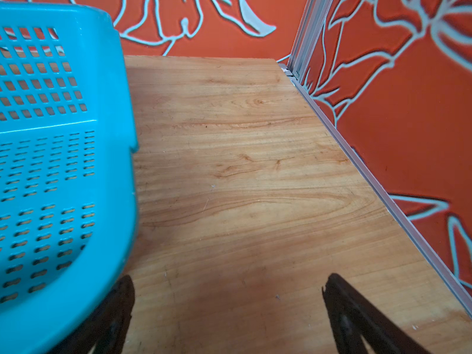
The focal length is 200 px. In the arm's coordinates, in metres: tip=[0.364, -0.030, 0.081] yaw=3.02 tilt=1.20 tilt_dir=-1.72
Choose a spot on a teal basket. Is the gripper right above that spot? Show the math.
Teal basket: at (45, 139)
Where the gripper would land: (220, 311)
Error right in the picture ≈ -0.196 m
Error up in the picture ≈ 0.143 m
Picture right, in the arm's axes = (cos(yaw), sin(yaw)) = (cos(3.02), sin(3.02)) = (-0.993, 0.121)
Picture up, in the arm's axes = (-sin(yaw), cos(yaw)) = (-0.121, -0.993)
Move = error right × picture right + error up × picture up = -0.196 × (-0.993, 0.121) + 0.143 × (-0.121, -0.993) = (0.177, -0.166) m
Target = tip + move = (0.364, -0.030) + (0.177, -0.166) = (0.541, -0.196) m
Length of the move = √(0.177² + (-0.166)²) = 0.243 m
Lined up (within 0.02 m)? 0.243 ≥ 0.02, so no
